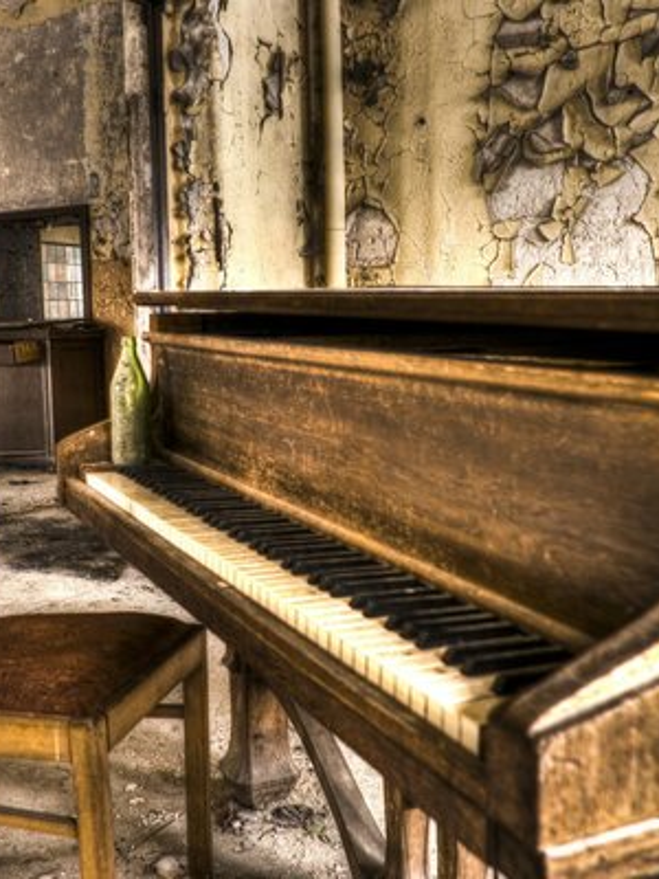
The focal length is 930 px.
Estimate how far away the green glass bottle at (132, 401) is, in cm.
244.7
